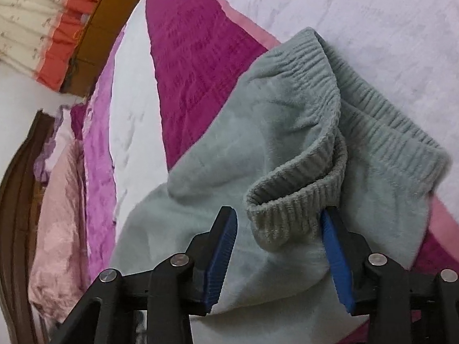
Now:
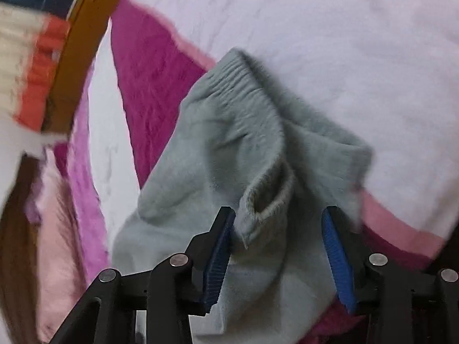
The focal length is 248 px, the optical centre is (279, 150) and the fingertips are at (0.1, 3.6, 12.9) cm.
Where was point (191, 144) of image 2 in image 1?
[245, 124]
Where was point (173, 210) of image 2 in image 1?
[211, 192]
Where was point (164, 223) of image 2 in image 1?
[196, 203]
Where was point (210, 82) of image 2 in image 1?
[278, 60]
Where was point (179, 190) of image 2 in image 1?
[224, 171]
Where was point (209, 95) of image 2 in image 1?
[277, 74]
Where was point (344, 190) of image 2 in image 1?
[418, 194]
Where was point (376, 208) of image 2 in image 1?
[444, 218]
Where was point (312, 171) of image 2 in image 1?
[385, 168]
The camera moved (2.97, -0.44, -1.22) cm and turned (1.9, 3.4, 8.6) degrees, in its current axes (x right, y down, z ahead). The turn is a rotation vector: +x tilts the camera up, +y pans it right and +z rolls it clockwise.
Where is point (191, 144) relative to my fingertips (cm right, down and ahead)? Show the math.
Match in image 1: (245, 124)
Lens distortion: too large to triangulate
Depth by eye: about 16.0 cm
Right of the camera: about -5.9 cm
Down from the camera: about -0.4 cm
Offset = (right, down, depth) - fingertips = (-5.9, -0.4, 16.0) - (0.1, 3.6, 12.9) = (-6.0, -4.0, 3.1) cm
Between the fingers? no
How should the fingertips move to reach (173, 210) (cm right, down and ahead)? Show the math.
Match in image 1: (211, 192)
Lens distortion: too large to triangulate
Depth by eye: about 18.4 cm
Right of the camera: about -8.6 cm
Down from the camera: about 4.9 cm
Offset = (right, down, depth) - fingertips = (-8.6, 4.9, 18.4) - (0.1, 3.6, 12.9) = (-8.7, 1.3, 5.5) cm
Between the fingers? no
